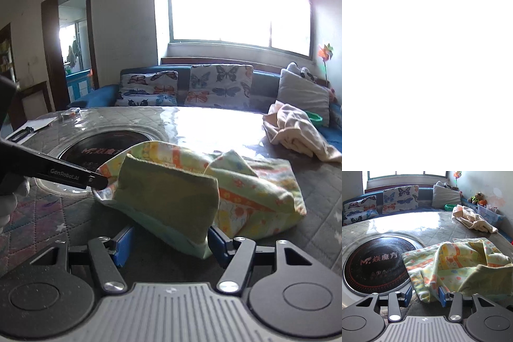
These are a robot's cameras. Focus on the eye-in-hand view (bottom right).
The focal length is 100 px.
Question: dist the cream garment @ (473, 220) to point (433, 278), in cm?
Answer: Around 40.1 cm, point to point.

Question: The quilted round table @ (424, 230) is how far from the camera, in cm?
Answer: 39.5 cm.

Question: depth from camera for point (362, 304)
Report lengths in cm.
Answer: Point (362, 304) sits about 6.9 cm away.

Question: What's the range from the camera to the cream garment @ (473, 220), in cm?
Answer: It's about 43.6 cm away.

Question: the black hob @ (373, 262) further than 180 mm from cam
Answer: yes

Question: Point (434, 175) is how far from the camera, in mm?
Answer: Somewhere near 2125 mm.

